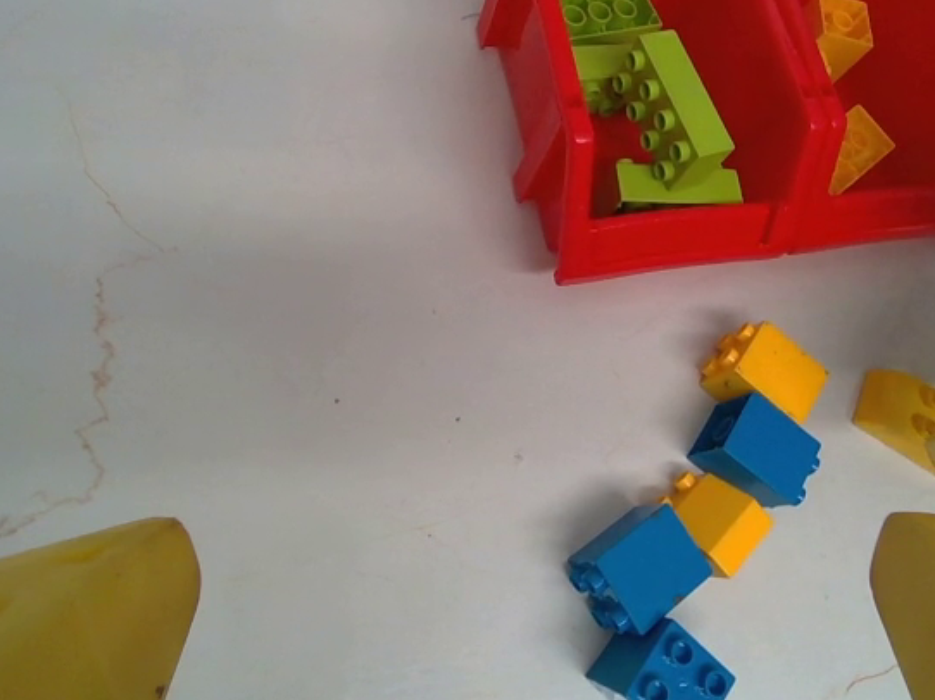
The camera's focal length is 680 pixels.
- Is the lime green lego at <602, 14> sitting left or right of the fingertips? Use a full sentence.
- To bring the tool in line with the lime green lego at <602, 14>, nudge it right.
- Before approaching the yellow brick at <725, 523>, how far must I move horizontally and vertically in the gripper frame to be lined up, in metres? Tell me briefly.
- Shift 0.078 metres to the right and 0.125 metres down.
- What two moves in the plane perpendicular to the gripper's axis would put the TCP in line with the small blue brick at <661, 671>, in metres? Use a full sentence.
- The gripper should go 0.046 metres to the right and 0.146 metres down.
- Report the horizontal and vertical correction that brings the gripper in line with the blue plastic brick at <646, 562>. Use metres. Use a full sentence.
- For the TCP to aim directly at the blue plastic brick at <646, 562>, the required in-plane correction is 0.044 metres to the right and 0.127 metres down.
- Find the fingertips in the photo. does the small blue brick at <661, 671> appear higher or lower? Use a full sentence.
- In the photo, the small blue brick at <661, 671> appears lower than the fingertips.
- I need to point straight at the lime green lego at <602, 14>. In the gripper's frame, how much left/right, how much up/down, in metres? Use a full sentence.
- Move the gripper 0.037 metres to the right and 0.054 metres up.
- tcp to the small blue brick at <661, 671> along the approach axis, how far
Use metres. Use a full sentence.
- In the pointing direction, the distance still to close between the jaws and the small blue brick at <661, 671> is 0.086 metres.
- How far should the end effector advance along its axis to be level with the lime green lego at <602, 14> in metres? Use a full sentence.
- Measured along the approach axis, the fingertips are short of the lime green lego at <602, 14> by 0.303 metres.
